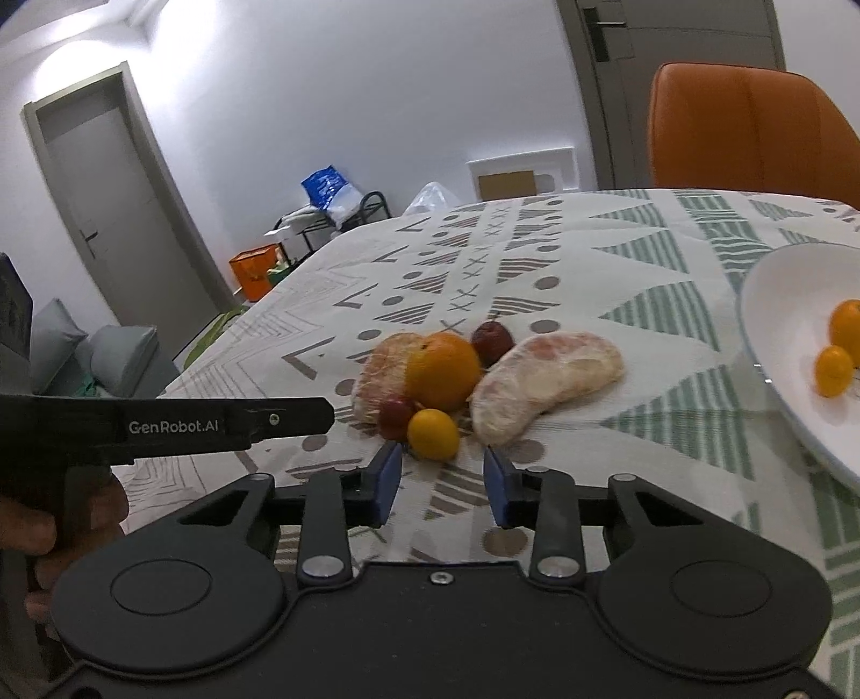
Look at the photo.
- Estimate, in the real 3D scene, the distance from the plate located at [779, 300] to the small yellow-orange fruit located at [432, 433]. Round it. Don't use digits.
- twenty-one centimetres
